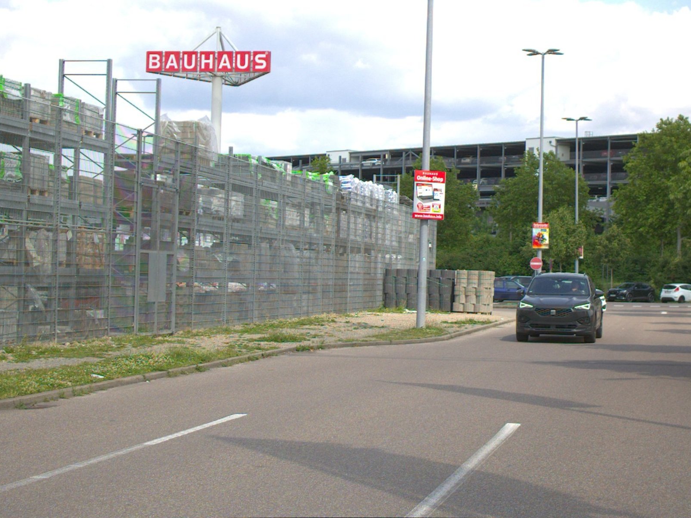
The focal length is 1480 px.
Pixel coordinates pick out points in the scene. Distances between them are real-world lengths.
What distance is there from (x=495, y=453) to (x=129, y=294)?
55.1 ft

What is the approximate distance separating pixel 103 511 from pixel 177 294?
22019 mm

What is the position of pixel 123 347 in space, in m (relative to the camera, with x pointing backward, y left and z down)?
(-25.90, 3.88, 1.54)

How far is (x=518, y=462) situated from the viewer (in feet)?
39.7

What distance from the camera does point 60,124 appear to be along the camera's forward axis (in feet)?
88.2

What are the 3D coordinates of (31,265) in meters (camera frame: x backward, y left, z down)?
(-24.21, 5.14, 0.11)

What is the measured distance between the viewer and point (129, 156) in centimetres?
3283

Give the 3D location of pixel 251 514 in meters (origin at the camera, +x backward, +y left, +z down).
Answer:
(-9.33, 0.60, 1.60)

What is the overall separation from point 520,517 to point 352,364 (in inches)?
612

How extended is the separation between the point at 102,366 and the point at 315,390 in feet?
11.9

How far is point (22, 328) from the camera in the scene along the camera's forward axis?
78.4ft

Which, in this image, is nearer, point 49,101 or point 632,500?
point 632,500

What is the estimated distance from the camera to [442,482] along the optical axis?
1083 cm

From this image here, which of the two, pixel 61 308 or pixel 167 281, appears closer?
pixel 61 308

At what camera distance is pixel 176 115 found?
3557 cm

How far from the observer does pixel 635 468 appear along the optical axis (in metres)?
11.9

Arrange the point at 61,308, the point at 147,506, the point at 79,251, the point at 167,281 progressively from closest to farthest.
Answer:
the point at 147,506 → the point at 61,308 → the point at 79,251 → the point at 167,281

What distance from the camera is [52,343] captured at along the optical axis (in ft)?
81.7

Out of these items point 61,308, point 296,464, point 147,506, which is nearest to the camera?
point 147,506

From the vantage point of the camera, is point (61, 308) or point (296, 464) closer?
point (296, 464)

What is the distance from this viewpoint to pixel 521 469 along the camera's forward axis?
11.7m

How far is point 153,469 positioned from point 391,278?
4289 cm

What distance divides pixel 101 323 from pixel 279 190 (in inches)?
492
